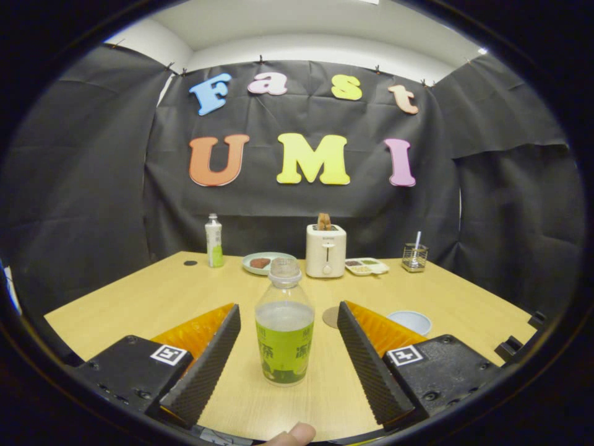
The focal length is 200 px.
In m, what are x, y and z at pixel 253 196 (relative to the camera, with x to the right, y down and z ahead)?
(-0.197, -0.141, 0.884)

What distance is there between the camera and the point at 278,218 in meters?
0.89

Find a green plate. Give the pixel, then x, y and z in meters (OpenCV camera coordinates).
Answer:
(247, 266), at (-0.163, 0.161, 0.626)

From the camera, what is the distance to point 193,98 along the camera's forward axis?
82.9 cm

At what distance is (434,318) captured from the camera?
0.993 ft

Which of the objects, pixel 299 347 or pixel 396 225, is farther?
pixel 396 225

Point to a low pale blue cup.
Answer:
(410, 322)

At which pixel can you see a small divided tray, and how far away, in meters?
(365, 267), 0.669 meters

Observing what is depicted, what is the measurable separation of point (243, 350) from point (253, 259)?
0.49m

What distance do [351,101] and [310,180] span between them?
632mm

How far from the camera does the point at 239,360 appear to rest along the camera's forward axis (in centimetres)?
21.7

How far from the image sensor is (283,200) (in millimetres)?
893

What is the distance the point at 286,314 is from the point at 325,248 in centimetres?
45.1

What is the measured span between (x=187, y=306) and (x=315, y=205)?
70.3cm

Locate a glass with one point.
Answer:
(415, 256)

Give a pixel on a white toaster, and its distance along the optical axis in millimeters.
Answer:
(326, 249), 595 millimeters

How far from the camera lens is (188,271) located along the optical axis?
1.916ft

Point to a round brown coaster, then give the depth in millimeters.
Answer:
(331, 317), 365 millimeters

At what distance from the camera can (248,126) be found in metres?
0.88

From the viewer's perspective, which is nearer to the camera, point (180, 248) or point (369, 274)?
point (369, 274)

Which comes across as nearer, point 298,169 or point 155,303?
point 155,303

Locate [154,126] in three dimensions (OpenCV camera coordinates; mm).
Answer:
(-782, -626, 754)

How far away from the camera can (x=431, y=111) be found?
90.4 cm
